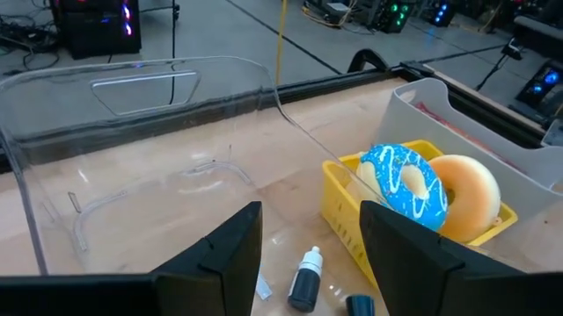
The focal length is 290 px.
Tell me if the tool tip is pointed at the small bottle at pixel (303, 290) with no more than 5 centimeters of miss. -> No.
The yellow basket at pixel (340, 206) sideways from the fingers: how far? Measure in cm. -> 3.6 centimeters to the right or so.
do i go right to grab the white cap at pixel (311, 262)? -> Yes.
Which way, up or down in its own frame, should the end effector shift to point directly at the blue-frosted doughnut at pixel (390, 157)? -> Move down.
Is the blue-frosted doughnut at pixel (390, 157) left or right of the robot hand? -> I'm going with right.
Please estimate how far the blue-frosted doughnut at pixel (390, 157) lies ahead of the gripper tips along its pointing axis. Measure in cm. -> Looks like 12.1 centimeters.
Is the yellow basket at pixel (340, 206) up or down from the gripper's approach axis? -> Go down.
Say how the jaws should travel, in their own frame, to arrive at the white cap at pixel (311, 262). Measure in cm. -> The gripper should go 1.1 centimeters to the right, 9.1 centimeters down and 8.1 centimeters forward.
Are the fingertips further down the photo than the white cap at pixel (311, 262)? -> No.
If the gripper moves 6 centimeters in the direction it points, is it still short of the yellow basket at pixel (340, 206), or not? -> Yes.
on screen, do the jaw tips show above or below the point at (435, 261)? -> In the picture, the jaw tips are above the point at (435, 261).
